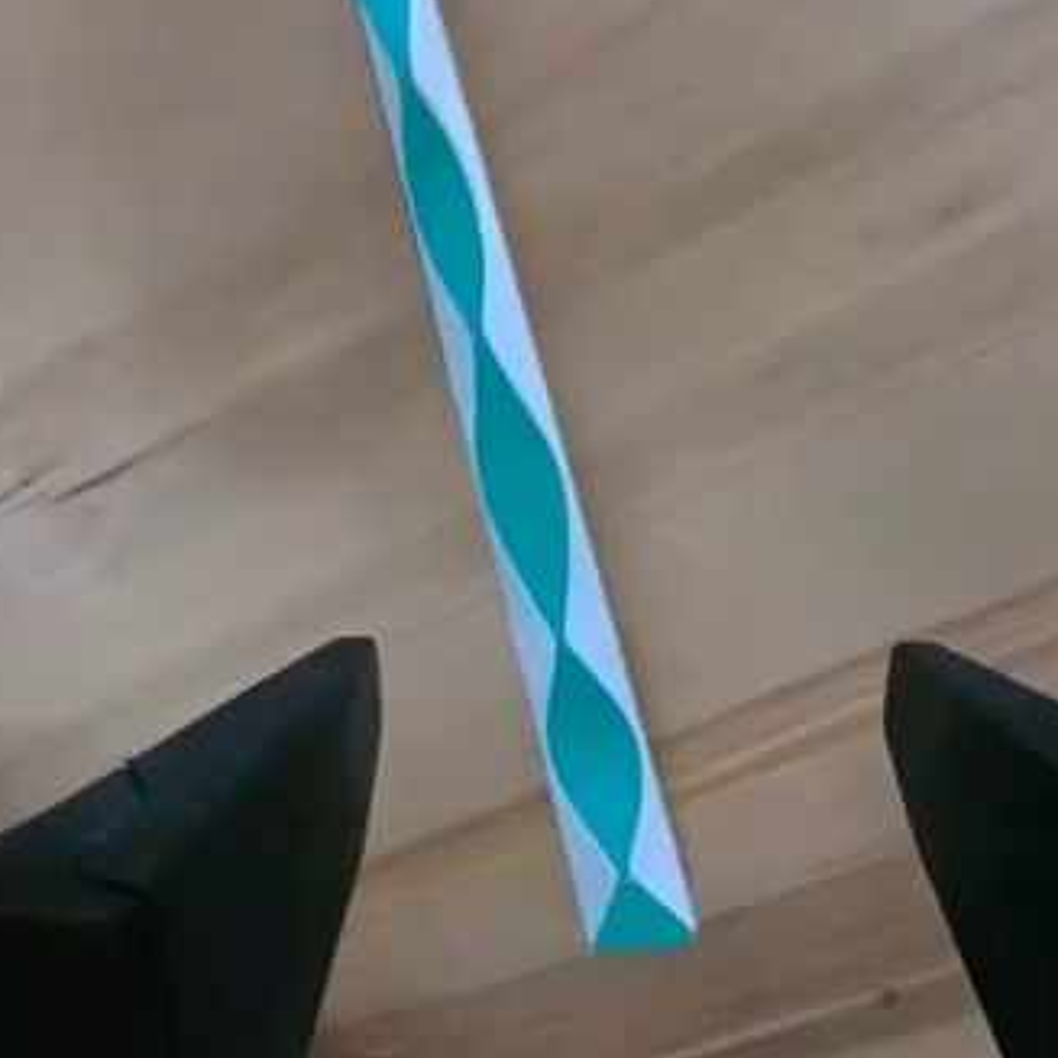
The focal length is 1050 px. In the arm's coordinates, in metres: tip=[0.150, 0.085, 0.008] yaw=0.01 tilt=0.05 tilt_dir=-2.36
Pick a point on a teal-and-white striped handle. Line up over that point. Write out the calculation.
Teal-and-white striped handle: at (509, 454)
Where the gripper would land: (646, 646)
Offset right in the image ~ -0.015 m
Offset up in the image ~ 0.024 m
Image right, in the arm's axes = (cos(yaw), sin(yaw)) = (cos(0.01), sin(0.01)) = (1.000, 0.010)
Image up, in the arm's axes = (-sin(yaw), cos(yaw)) = (-0.010, 1.000)
Move = offset right * image right + offset up * image up = -0.015 * (1.000, 0.010) + 0.024 * (-0.010, 1.000) = (-0.015, 0.024) m
Goal = tip + move = (0.150, 0.085) + (-0.015, 0.024) = (0.135, 0.109) m
Length of the move = sqrt((-0.015)**2 + 0.024**2) = 0.028 m
Lined up before moving (within 0.02 m)? 0.028 >= 0.02, so no
